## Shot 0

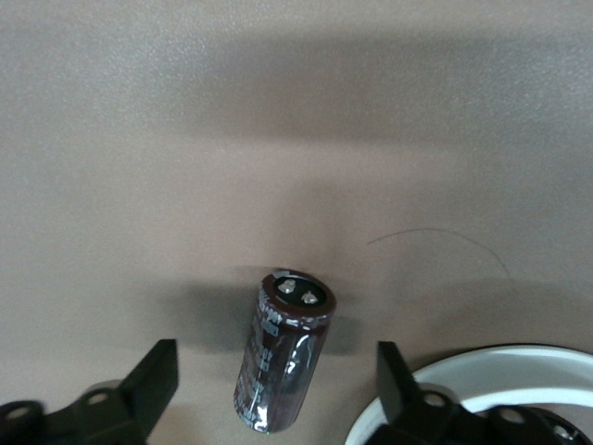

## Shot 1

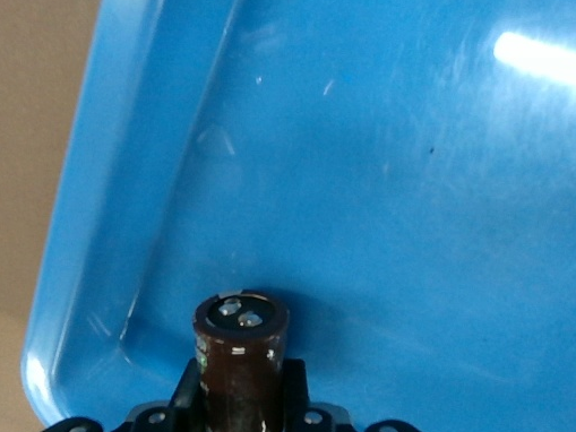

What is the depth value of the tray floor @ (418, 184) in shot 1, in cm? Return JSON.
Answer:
{"value_cm": 13.4}
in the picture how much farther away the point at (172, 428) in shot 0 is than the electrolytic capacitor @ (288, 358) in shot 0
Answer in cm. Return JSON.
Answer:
{"value_cm": 5.5}
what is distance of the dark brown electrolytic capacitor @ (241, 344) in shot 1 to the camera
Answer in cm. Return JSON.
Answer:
{"value_cm": 12.5}
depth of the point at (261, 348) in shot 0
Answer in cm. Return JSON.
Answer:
{"value_cm": 13.6}
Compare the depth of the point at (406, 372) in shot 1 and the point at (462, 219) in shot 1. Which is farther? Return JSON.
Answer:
{"value": "point at (406, 372) in shot 1"}
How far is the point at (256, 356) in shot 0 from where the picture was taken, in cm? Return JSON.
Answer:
{"value_cm": 13.9}
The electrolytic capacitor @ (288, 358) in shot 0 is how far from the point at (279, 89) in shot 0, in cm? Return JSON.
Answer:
{"value_cm": 9.6}
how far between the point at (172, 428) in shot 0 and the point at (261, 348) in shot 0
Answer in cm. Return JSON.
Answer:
{"value_cm": 9.6}
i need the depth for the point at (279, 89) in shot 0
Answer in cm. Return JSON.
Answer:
{"value_cm": 12.3}
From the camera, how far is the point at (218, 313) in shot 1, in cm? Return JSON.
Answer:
{"value_cm": 13.7}
